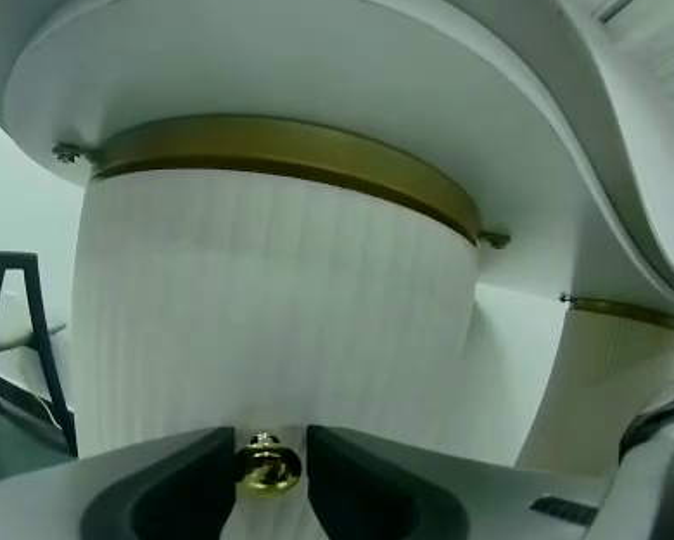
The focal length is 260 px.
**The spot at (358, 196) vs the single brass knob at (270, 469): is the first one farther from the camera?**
yes

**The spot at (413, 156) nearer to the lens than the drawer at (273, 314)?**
no

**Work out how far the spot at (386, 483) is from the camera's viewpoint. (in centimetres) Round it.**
6 cm

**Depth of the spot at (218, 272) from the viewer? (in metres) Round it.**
0.10 m

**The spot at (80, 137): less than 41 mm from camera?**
no

